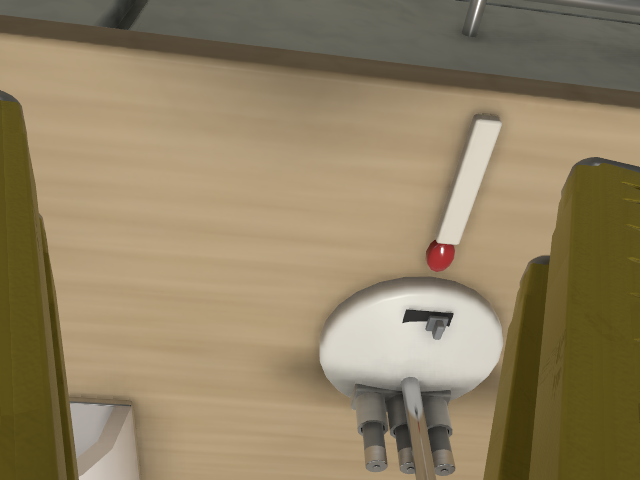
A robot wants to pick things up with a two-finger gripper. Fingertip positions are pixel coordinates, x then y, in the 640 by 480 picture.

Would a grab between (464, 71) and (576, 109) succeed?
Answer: No

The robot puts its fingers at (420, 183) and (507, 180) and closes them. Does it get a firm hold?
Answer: Yes

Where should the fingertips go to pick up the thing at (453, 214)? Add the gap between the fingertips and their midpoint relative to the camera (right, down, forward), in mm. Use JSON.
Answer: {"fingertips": [[426, 193], [491, 201]], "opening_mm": 37, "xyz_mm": [78, -24, 329]}

